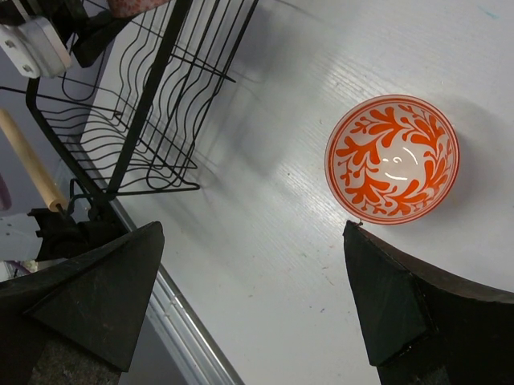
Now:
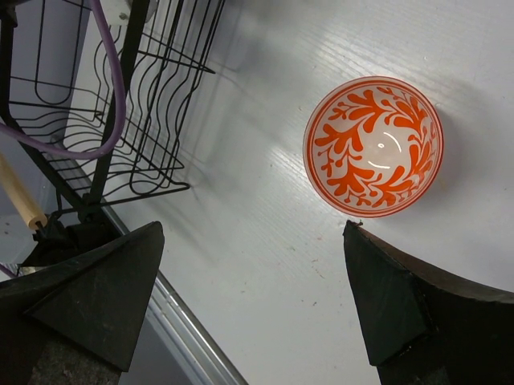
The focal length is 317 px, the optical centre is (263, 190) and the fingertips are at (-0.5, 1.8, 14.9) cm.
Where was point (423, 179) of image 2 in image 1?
[438, 191]
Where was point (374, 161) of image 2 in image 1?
[391, 173]
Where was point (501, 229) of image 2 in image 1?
[508, 245]
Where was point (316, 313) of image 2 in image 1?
[323, 319]
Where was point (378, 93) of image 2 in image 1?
[399, 110]
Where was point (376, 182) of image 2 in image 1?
[391, 194]
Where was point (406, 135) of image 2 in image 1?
[422, 151]
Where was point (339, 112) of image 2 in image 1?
[360, 126]
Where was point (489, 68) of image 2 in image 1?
[501, 95]
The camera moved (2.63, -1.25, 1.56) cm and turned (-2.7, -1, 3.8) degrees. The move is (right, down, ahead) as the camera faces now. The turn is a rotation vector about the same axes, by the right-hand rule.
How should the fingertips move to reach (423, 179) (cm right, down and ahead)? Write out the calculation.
Same point in image 1: (438, 191)
Lens distortion: small
With the camera's turn undone = (438, 191) rotated by (2.7, 1, -3.8) degrees = (445, 164)
Shift in x = 445 - 423 = 22 px
Pixels from centre = 445 - 263 = 182 px
Depth = (focal length * move right - pixels from centre * move ahead) / shift = (317 * 2.63 - 182 * 1.56) / 22 = (833.71 - 283.92) / 22 = 549.79 / 22 = 25.0 cm
Right of the camera: about 12.8 cm
Down from the camera: about -0.9 cm
From the fingertips = (right, down, depth) - fingertips = (12.8, -0.9, 25.0) - (-0.5, 1.8, 14.9) = (13.3, -2.7, 10.1) cm
If I closed now, would that point be between the fingertips? no
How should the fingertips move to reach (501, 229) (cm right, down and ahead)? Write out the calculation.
Same point in image 1: (508, 245)
Lens distortion: small
With the camera's turn undone = (508, 245) rotated by (2.7, 1, -3.8) degrees = (518, 214)
Shift in x = 518 - 501 = 17 px
Pixels from centre = 518 - 263 = 255 px
Depth = (focal length * move right - pixels from centre * move ahead) / shift = (317 * 2.63 - 255 * 1.56) / 17 = (833.71 - 397.8) / 17 = 435.91 / 17 = 25.6 cm
Right of the camera: about 19.5 cm
Down from the camera: about 3.2 cm
From the fingertips = (right, down, depth) - fingertips = (19.5, 3.2, 25.6) - (-0.5, 1.8, 14.9) = (20.0, 1.4, 10.7) cm
If I closed now, would that point be between the fingertips? no
